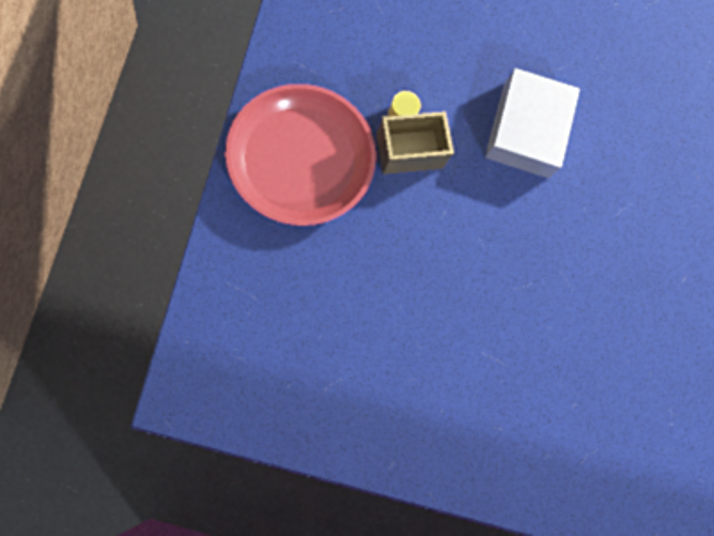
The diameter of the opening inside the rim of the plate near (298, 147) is 14.8cm.
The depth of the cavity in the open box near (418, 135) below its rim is 4.3cm.
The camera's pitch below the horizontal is 74 degrees.
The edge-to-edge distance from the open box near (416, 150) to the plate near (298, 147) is 0.8cm.
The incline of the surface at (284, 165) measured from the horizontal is 0 degrees.
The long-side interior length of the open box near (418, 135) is 6.0cm.
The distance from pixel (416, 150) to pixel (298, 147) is 12.8cm.
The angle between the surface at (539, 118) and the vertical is 90 degrees.
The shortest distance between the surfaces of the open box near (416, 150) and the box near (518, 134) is 4.8cm.
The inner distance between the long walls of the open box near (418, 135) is 4.0cm.
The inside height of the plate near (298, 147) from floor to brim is 1.8cm.
